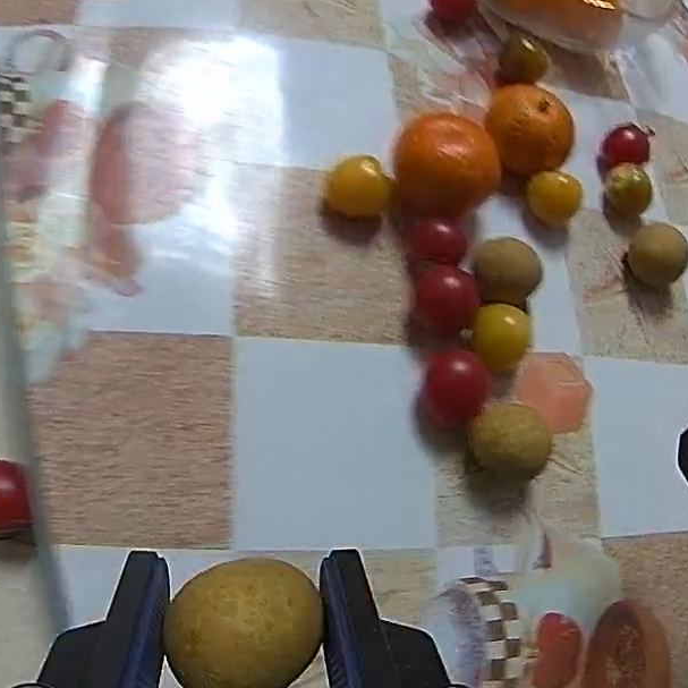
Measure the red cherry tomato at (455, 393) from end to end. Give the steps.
Actual size ≈ 2.3 cm
Edges: (455, 349), (455, 424)
Apparent size = 424 − 349 = 75 px
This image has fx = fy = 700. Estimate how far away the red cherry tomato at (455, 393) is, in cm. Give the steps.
Distance from the camera = focal length × actual size ÷ apparent size = 700 × 2.3 ÷ 75 = 21.5 cm
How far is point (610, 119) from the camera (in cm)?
27.3
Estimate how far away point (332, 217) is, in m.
0.236
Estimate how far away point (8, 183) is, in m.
0.224
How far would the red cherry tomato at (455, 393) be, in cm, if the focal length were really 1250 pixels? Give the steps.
Distance from the camera = focal length × actual size ÷ apparent size = 1250 × 2.3 ÷ 75 = 38.3 cm
